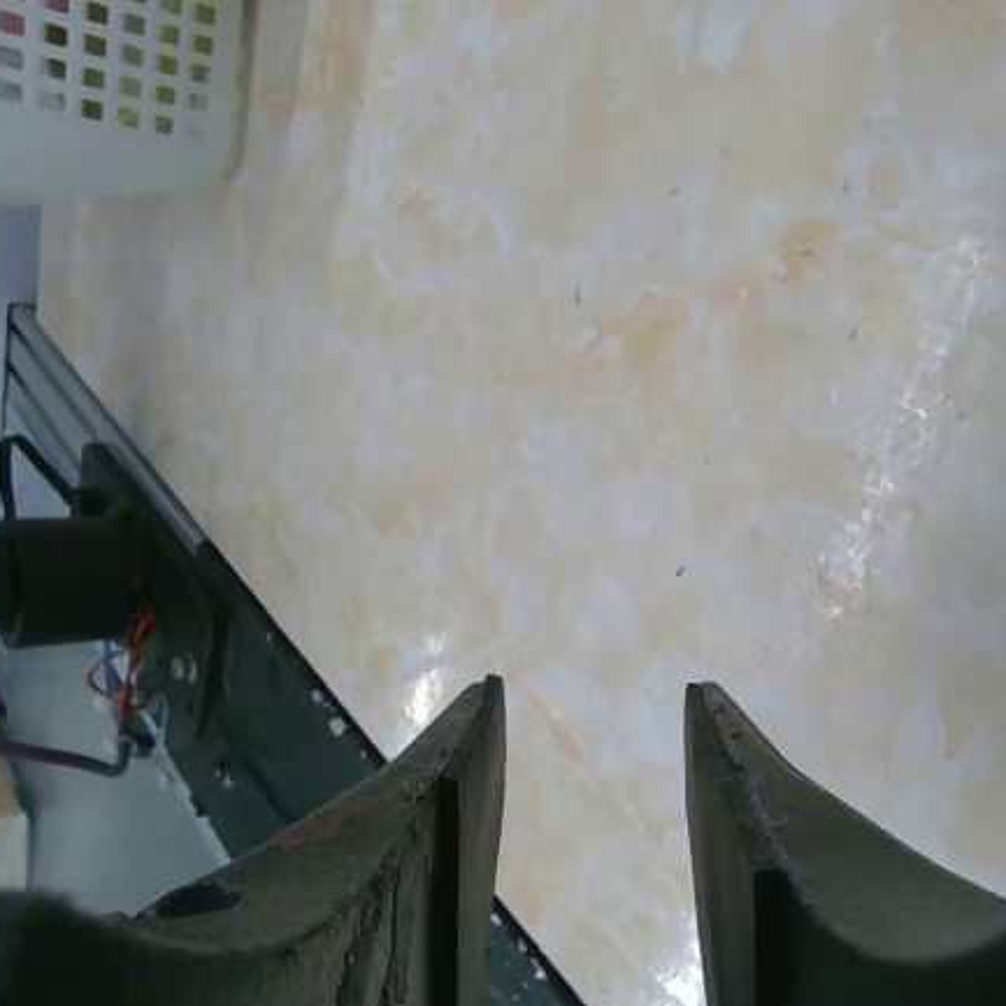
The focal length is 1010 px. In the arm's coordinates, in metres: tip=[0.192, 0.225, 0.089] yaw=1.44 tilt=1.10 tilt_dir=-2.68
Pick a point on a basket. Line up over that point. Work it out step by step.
Basket: pixel (75, 105)
Spot straight below the gripper: (888, 658)
Gap right in the image ≈ -0.277 m
Gap up in the image ≈ 0.172 m
Image right, in the arm's axes = (cos(yaw), sin(yaw)) = (cos(1.44), sin(1.44)) = (0.130, 0.991)
Image up, in the arm's axes = (-sin(yaw), cos(yaw)) = (-0.991, 0.130)
Move = gap right × image right + gap up × image up = -0.277 × (0.130, 0.991) + 0.172 × (-0.991, 0.130) = (-0.206, -0.252) m
New position = tip + move = (0.192, 0.225) + (-0.206, -0.252) = (-0.014, -0.027) m
Distance to move = √((-0.206)² + (-0.252)²) = 0.325 m
Lined up before the move (within 0.02 m)? 0.325 ≥ 0.02, so no
